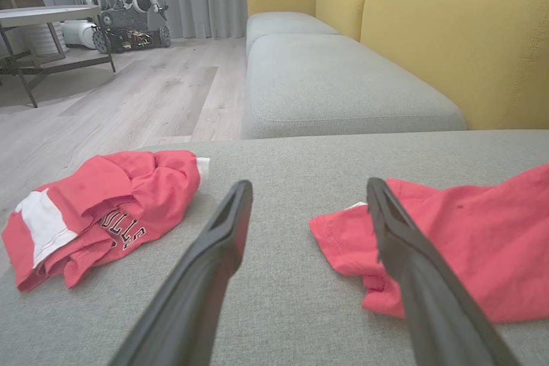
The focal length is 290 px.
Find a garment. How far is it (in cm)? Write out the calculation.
Pixel: (103, 210)
Edges: (11, 262), (196, 157)
Apparent span = sqrt((196 - 11)^2 + (262 - 157)^2) = 213 px
Physical span: about 20.5 cm
Distance from the camera = focal length * physical span / apparent span = 290 * 20.5 / 213 = 27.9 cm
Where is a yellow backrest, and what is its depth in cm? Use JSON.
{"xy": [511, 32], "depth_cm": 64.7}
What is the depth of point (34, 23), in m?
1.43
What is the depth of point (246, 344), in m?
0.22
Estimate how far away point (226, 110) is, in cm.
158.9
